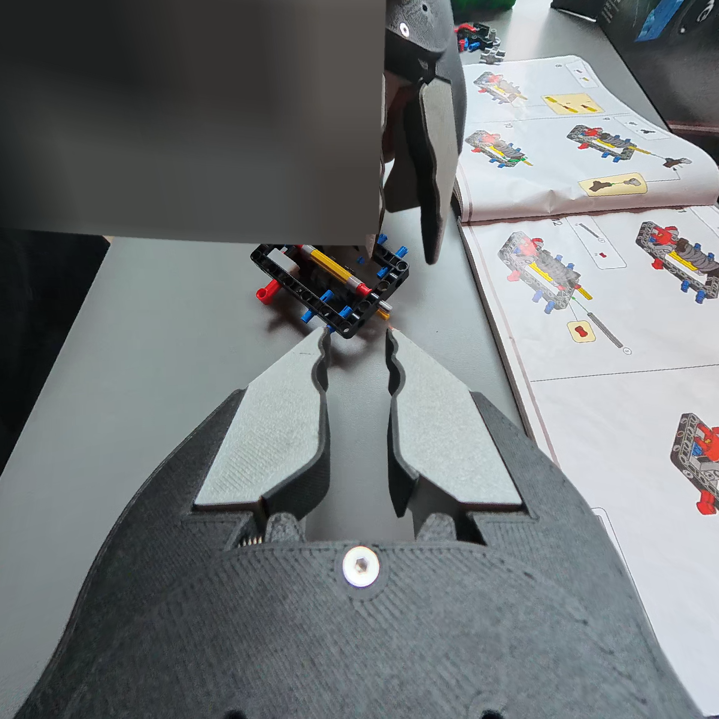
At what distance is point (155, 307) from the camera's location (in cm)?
20.8

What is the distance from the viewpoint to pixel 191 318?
0.663 ft

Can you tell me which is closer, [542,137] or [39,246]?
[39,246]

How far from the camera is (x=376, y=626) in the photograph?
0.04 meters

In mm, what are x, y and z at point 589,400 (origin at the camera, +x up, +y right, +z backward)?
(-22, 125, -164)

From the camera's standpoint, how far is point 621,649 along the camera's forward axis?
4.4 cm

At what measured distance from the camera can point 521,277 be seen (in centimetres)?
20.3

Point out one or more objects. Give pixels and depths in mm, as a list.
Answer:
- tabletop (155,350): 192 mm
- open instruction booklet (607,272): 200 mm

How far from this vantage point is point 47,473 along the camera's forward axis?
160 mm

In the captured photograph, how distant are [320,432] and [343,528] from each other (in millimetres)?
89

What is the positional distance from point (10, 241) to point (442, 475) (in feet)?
0.93

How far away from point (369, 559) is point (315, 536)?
0.11 m

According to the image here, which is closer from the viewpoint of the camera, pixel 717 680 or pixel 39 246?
pixel 717 680

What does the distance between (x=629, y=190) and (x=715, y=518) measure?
0.703 ft

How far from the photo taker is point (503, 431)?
0.08 m

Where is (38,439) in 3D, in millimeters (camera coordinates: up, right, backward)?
(-45, -179, -168)

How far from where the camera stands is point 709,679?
114 millimetres

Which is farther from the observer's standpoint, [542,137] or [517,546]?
[542,137]
